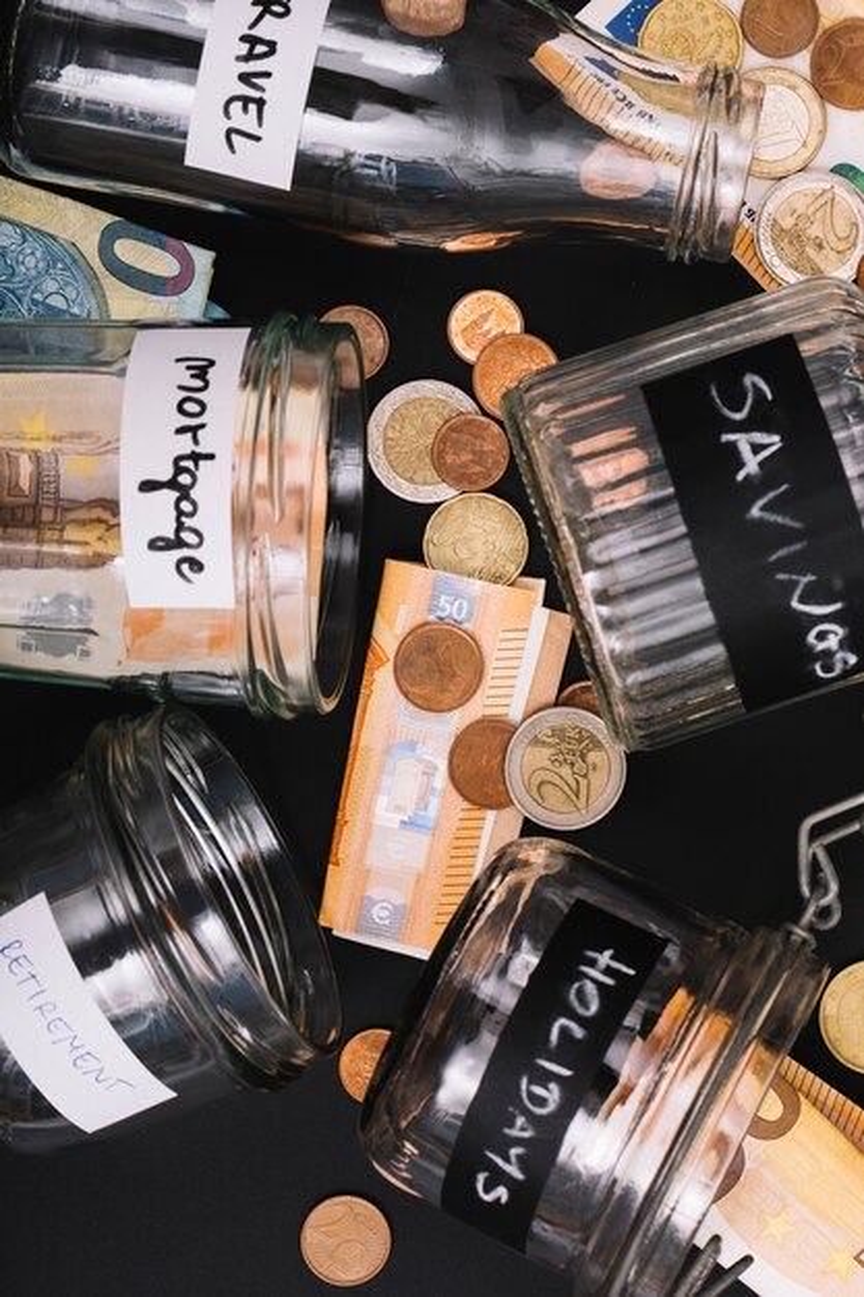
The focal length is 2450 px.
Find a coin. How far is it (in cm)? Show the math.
Location: (413, 438)
Edges: (400, 496), (427, 380)
Span in pixels = sqrt((427 - 400)^2 + (496 - 380)^2) = 119 px
Actual span ≈ 2.5 cm
Depth = focal length * actual span / span in pixels = 2450 * 2.5 / 119 = 51.5 cm
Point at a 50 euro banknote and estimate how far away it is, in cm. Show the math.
Location: (411, 751)
Edges: (373, 941), (485, 585)
Span in pixels = sqrt((485 - 373)^2 + (941 - 585)^2) = 373 px
Actual span ≈ 8.0 cm
Depth = focal length * actual span / span in pixels = 2450 * 8.0 / 373 = 52.5 cm
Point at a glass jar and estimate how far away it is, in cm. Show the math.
Location: (585, 1065)
Edges: (465, 1219), (697, 916)
Span in pixels = sqrt((697 - 465)^2 + (1219 - 916)^2) = 382 px
Actual span ≈ 7.0 cm
Depth = focal length * actual span / span in pixels = 2450 * 7.0 / 382 = 44.9 cm
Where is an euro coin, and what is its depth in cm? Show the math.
Location: (564, 769)
Edges: (539, 711), (587, 825)
Span in pixels = sqrt((587 - 539)^2 + (825 - 711)^2) = 124 px
Actual span ≈ 2.6 cm
Depth = focal length * actual span / span in pixels = 2450 * 2.6 / 124 = 51.4 cm
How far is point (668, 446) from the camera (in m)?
0.441
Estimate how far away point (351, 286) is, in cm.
51.6
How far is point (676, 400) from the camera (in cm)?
44.4
